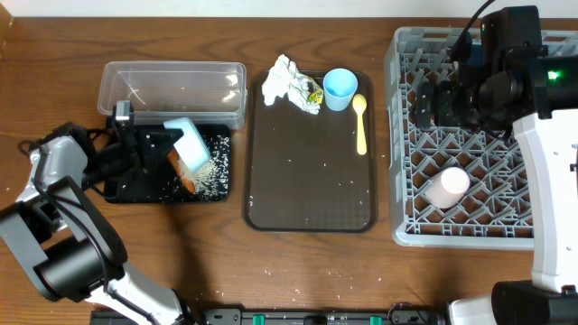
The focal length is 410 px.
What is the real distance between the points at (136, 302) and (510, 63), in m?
0.561
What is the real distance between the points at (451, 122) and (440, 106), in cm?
2.7
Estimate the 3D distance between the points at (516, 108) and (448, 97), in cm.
15.5
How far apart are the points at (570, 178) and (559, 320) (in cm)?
13.5
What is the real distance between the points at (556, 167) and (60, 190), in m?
0.529
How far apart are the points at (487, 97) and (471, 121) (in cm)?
6.6
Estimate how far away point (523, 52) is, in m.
0.472
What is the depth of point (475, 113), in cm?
54.9
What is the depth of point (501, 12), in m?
0.488
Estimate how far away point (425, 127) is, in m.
0.613
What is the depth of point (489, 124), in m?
0.599
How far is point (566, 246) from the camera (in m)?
0.395
